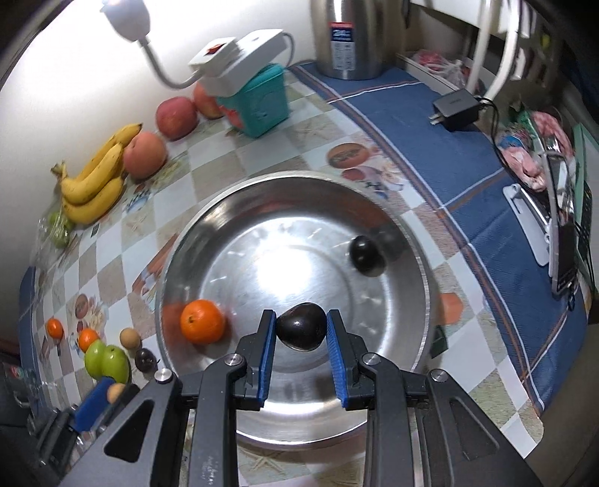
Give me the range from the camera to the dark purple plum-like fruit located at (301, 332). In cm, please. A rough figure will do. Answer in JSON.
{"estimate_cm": 11}
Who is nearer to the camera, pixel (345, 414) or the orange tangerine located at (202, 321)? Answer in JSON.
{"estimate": "pixel (345, 414)"}
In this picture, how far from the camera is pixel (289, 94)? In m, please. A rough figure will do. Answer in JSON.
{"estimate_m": 0.31}
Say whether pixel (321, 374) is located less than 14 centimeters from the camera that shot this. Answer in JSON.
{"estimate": false}
